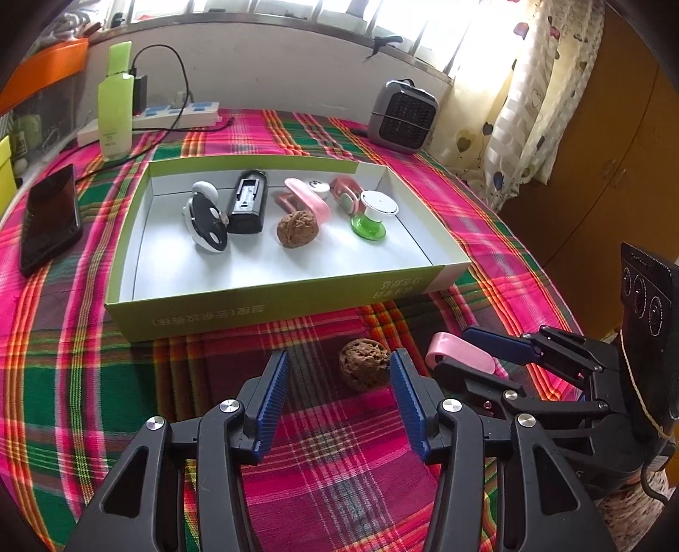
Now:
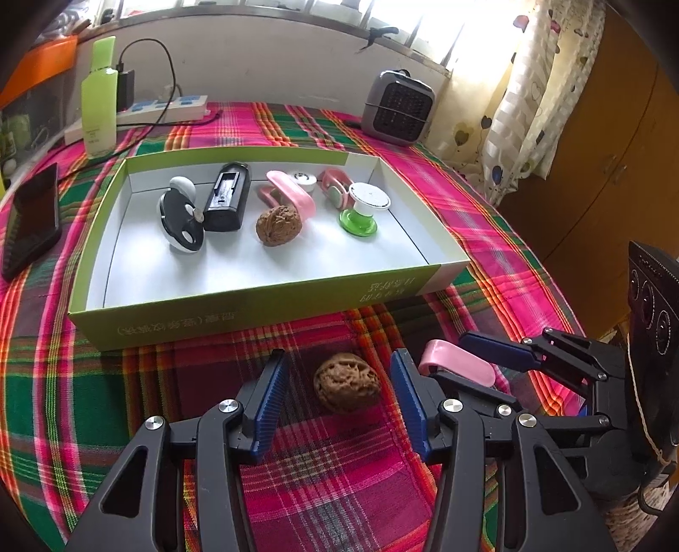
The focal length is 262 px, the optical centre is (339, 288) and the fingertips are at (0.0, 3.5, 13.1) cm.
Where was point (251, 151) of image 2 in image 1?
[268, 159]
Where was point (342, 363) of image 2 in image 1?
[365, 342]
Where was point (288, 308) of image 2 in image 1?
[308, 303]
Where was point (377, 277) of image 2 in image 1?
[387, 276]
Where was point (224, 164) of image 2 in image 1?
[243, 171]
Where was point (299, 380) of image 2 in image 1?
[319, 366]
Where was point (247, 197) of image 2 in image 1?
[266, 202]
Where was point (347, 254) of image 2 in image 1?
[359, 255]
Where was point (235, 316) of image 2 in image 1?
[264, 309]
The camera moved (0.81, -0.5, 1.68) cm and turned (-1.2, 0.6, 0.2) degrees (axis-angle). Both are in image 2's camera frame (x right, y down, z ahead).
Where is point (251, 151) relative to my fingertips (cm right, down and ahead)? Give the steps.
In image 1: (268, 159)
Lens distortion: too large to triangulate
Depth ≈ 18.7 cm
Right of the camera ≈ -7.2 cm
Down from the camera ≈ -11.4 cm
Offset = (right, down, depth) - fingertips = (-7.2, -11.4, 18.7) - (0.0, 3.5, 13.1) = (-7.2, -14.9, 5.6) cm
Would closing now pinch that exact spot? no
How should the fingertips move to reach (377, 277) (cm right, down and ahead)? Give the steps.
In image 1: (387, 276)
Lens distortion: small
Corrected for the turn = (387, 276) rotated by (1.2, -0.6, -0.2) degrees = (384, 270)
Disparity in x = 384 - 377 = 7 px, too small to triangulate
Depth ≈ 13.8 cm
Right of the camera = (x - centre x) · depth / focal length = (377 - 339) · 13.8 / 262 = 2.0 cm
Down from the camera = (y - centre y) · depth / focal length = (277 - 288) · 13.8 / 262 = -0.6 cm
Offset = (right, down, depth) - fingertips = (2.0, -0.6, 13.8) - (0.0, 3.5, 13.1) = (2.0, -4.1, 0.7) cm
Would closing now pinch that exact spot? no
